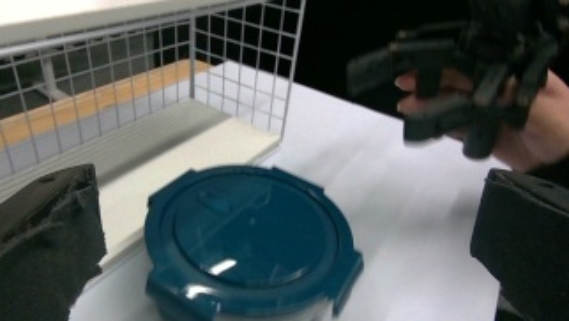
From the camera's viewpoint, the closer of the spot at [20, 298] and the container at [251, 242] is the spot at [20, 298].
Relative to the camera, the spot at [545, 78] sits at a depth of 286 millimetres.
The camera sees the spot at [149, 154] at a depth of 413 millimetres.
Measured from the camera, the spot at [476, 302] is 336 millimetres away.
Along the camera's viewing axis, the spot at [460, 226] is 419 millimetres out.
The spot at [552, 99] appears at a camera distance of 323 millimetres.
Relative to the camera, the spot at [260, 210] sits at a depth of 286 millimetres.
